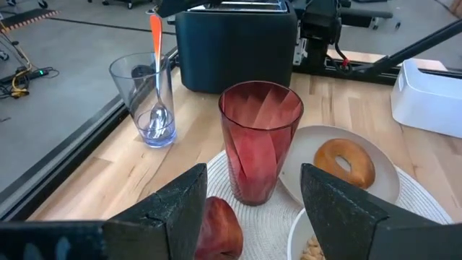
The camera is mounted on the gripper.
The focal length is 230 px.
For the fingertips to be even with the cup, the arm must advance 11.8 cm.
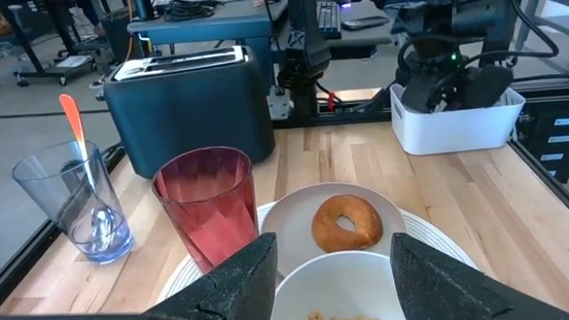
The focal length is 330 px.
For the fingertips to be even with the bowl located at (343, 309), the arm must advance 17.0 cm.
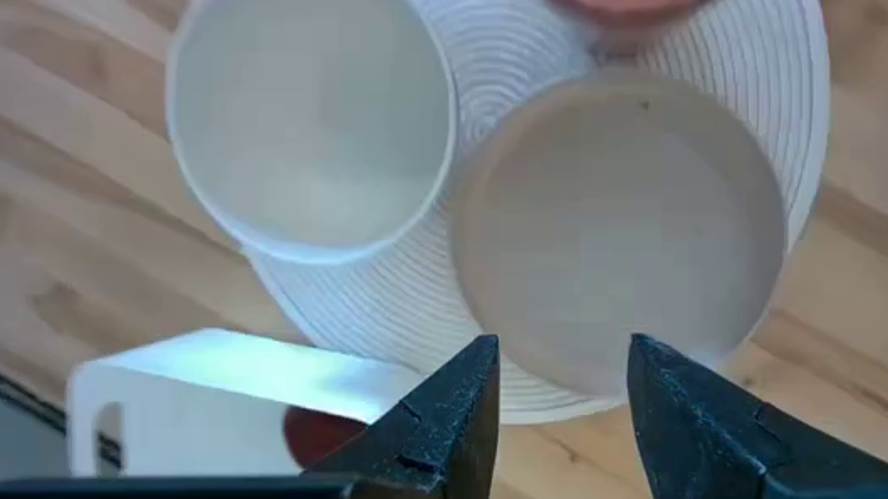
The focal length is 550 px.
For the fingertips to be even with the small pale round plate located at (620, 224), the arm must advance 21.8 cm.
